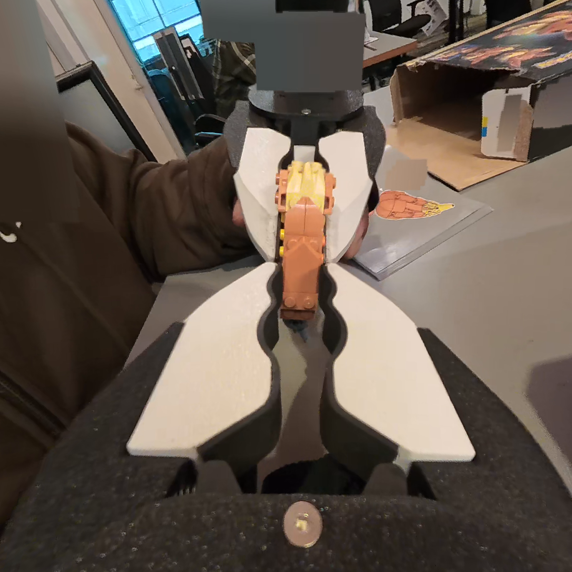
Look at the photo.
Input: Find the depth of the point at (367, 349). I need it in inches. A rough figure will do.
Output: 3 inches
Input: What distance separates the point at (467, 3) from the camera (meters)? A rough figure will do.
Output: 3.89 meters
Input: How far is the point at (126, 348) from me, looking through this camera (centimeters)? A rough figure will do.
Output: 31 centimeters
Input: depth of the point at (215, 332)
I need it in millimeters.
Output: 92 millimeters
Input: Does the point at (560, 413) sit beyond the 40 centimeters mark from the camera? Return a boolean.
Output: False
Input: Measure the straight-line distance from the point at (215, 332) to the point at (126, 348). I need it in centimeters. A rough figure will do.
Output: 25 centimeters
